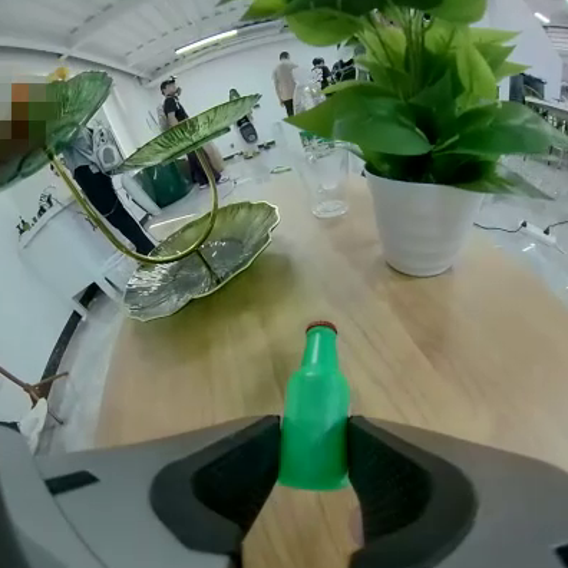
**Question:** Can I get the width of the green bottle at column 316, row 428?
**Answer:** Something like 3.3 centimeters.

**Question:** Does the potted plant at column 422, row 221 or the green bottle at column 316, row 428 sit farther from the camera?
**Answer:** It's the potted plant.

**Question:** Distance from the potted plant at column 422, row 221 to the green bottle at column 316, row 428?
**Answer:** It's about 15.9 centimeters.

